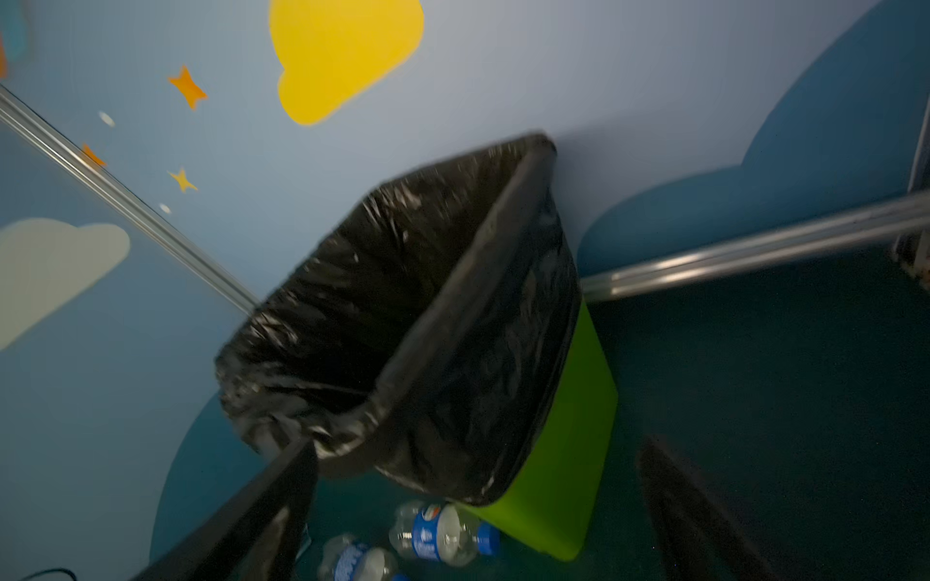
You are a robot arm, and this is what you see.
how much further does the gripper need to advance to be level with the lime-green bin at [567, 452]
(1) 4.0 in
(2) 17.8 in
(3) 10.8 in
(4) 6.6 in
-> 4
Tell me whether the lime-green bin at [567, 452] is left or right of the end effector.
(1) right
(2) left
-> 1
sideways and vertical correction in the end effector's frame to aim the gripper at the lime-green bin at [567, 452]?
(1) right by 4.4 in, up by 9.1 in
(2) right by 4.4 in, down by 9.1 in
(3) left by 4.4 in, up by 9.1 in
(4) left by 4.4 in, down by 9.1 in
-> 2
